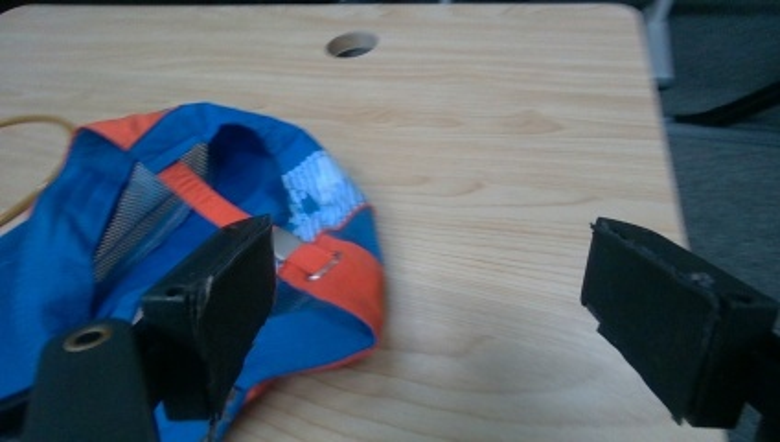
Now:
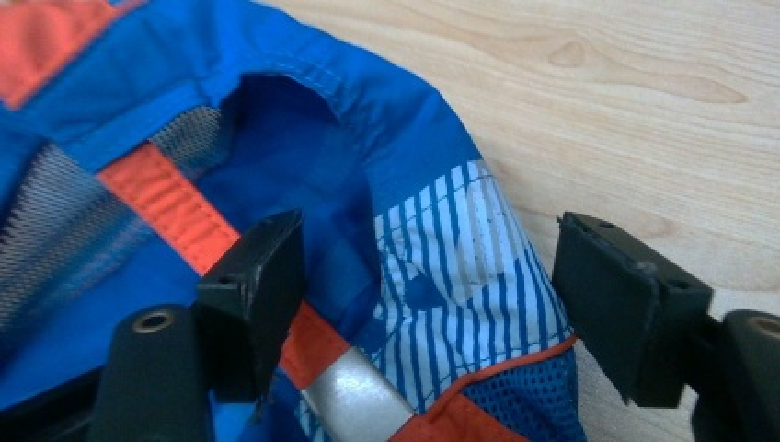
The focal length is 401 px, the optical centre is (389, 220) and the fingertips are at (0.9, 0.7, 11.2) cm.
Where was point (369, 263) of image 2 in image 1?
[282, 202]
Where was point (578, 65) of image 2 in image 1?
[388, 121]
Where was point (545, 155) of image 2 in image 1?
[373, 161]
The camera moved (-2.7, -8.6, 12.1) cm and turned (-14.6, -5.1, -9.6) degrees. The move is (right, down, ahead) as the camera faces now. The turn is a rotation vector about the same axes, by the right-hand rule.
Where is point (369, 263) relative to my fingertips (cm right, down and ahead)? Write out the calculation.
In image 1: (282, 202)
Lens distortion: small
Without the rotation = (282, 202) rotated by (14.6, 5.1, 9.6) degrees = (328, 82)
Shift in y = 82 - 263 = -181 px
Pixels from centre = 82 - 220 = -138 px
Depth = (focal length · move down - pixels from centre · move ahead) / shift = (401 · (-8.6) - (-138) · 12.1) / (-181) = (-3448.6 - (-1669.8)) / (-181) = -1778.8 / (-181) = 9.8 cm
Right of the camera = (x - centre x) · depth / focal length = (369 - 389) · 9.8 / 401 = -0.5 cm
Down from the camera = (y - centre y) · depth / focal length = (263 - 220) · 9.8 / 401 = 1.1 cm
Offset = (right, down, depth) - fingertips = (-0.5, 1.1, 9.8) - (0.9, 0.7, 11.2) = (-1.4, 0.4, -1.4) cm
Between the fingers? yes
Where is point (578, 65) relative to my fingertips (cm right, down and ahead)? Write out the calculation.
In image 1: (388, 121)
Lens distortion: small
Without the rotation = (388, 121) rotated by (14.6, 5.1, 9.6) degrees = (453, 7)
Shift in x = 453 - 578 = -125 px
Pixels from centre = 453 - 389 = 64 px
Depth = (focal length · move right - pixels from centre · move ahead) / shift = (401 · (-2.7) - 64 · 12.1) / (-125) = (-1082.7 - 774.4) / (-125) = -1857.1 / (-125) = 14.9 cm
Right of the camera = (x - centre x) · depth / focal length = (578 - 389) · 14.9 / 401 = 7.0 cm
Down from the camera = (y - centre y) · depth / focal length = (65 - 220) · 14.9 / 401 = -5.8 cm
Offset = (right, down, depth) - fingertips = (7.0, -5.8, 14.9) - (0.9, 0.7, 11.2) = (6.1, -6.5, 3.7) cm
Between the fingers? no
